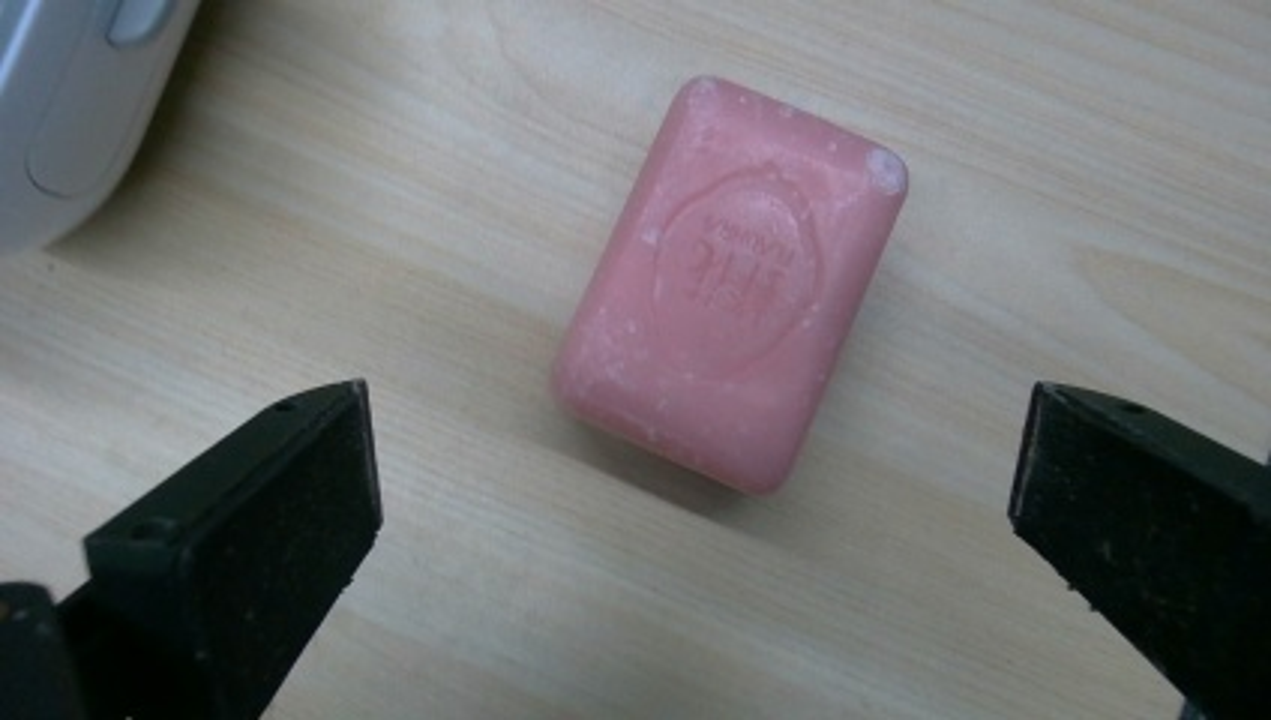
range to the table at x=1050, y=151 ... 15.9 cm
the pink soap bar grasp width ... 5.2 cm
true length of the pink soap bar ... 7.5 cm
